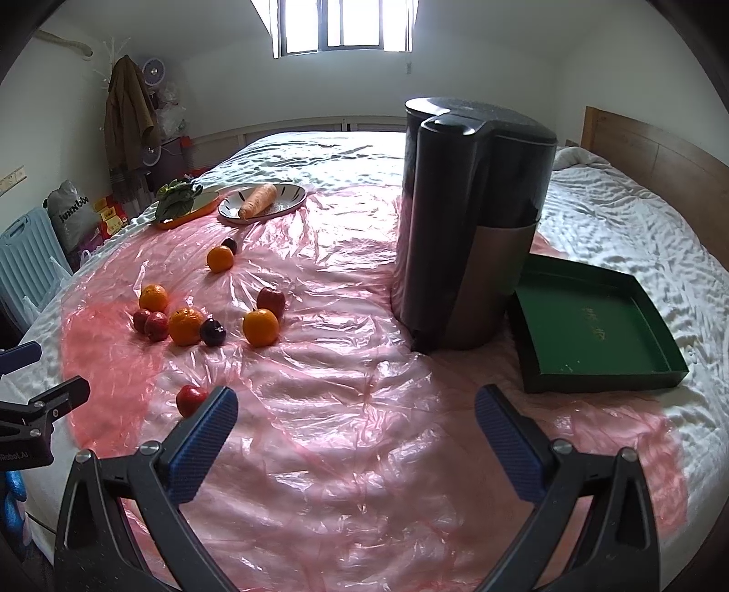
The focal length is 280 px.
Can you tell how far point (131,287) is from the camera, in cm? ~33.7 centimetres
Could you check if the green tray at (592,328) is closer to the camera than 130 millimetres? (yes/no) no
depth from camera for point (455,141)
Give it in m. ~0.111 metres
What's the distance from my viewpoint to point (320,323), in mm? ~290 millimetres
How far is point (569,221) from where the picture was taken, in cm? ~51.6 centimetres
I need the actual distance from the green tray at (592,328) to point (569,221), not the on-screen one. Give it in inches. ~15.3 inches
